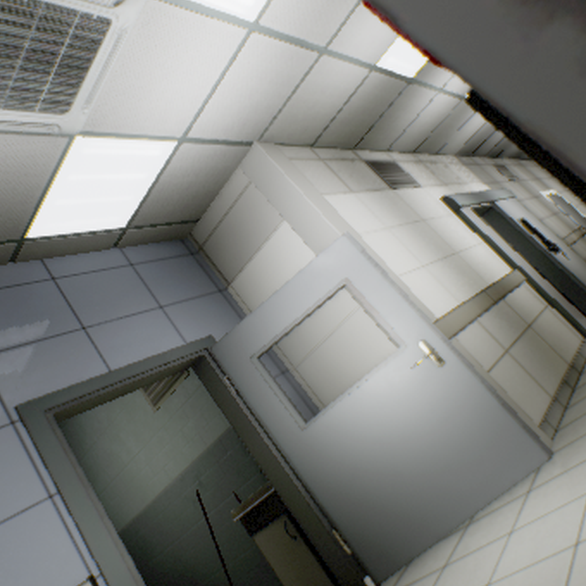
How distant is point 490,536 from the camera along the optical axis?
3.55 meters

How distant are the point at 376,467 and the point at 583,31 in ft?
13.0

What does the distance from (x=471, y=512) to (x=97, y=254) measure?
3.39 m

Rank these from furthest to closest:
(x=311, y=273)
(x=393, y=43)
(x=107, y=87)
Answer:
(x=393, y=43) > (x=311, y=273) > (x=107, y=87)

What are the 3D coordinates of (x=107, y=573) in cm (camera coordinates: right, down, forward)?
(-101, 149, 301)

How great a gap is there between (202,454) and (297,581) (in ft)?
5.50

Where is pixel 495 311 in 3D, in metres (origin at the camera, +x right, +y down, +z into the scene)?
(1.91, 0.14, 5.75)

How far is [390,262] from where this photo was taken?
4.98 meters

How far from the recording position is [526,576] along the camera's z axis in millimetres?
2767

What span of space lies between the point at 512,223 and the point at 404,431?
18.3 ft

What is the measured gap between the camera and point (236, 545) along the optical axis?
19.3ft

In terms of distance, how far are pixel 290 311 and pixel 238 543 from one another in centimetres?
285

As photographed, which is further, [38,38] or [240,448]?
[240,448]

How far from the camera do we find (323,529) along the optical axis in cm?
428

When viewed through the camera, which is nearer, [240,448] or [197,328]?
[197,328]

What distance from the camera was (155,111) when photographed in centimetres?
362

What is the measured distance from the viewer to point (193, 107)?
3.88 meters

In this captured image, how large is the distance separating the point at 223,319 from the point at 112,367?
136 centimetres

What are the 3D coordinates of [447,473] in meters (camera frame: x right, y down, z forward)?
(1.01, 1.20, 4.08)

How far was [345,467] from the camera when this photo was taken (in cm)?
423

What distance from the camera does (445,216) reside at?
7033mm

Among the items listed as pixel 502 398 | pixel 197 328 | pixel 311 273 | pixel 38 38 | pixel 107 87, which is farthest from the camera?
pixel 197 328
